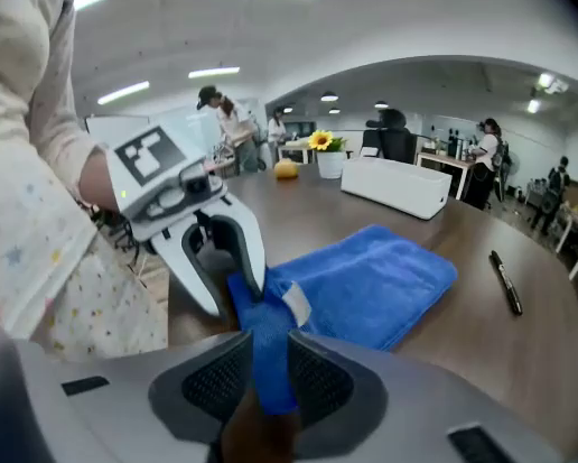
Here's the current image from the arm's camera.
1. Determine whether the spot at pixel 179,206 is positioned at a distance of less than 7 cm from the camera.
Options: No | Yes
No
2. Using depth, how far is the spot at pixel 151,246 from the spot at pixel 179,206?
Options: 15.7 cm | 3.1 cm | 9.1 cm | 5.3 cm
5.3 cm
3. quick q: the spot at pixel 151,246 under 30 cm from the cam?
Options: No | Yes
Yes
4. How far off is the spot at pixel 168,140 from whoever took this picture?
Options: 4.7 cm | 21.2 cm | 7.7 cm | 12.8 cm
12.8 cm
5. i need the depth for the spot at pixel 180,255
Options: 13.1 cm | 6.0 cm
13.1 cm
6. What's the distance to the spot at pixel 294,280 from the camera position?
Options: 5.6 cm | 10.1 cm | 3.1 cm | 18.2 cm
18.2 cm
